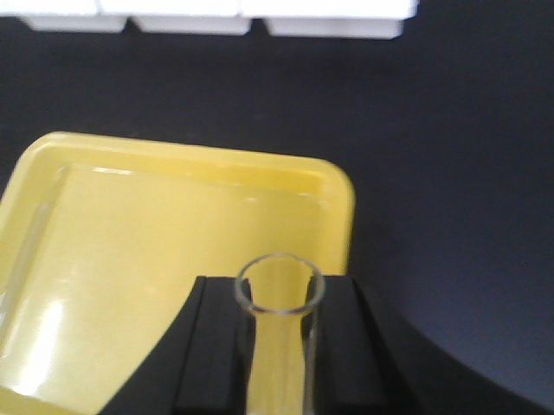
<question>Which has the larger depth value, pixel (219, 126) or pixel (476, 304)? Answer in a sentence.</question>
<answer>As for pixel (219, 126) and pixel (476, 304), the farther away is pixel (219, 126).</answer>
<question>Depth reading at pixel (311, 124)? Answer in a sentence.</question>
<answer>The camera's distance to pixel (311, 124) comes out to 40.5 cm.</answer>
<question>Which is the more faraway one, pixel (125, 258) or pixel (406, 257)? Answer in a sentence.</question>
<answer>Between pixel (125, 258) and pixel (406, 257), the one lying at greater depth is pixel (125, 258).</answer>
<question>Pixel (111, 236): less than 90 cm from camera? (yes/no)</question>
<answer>Yes</answer>
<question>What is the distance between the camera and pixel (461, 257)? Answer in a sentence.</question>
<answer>The camera is separated from pixel (461, 257) by 33.4 cm.</answer>
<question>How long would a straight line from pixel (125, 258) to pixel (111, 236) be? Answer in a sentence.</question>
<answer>Going straight from pixel (125, 258) to pixel (111, 236) covers 3.0 cm.</answer>
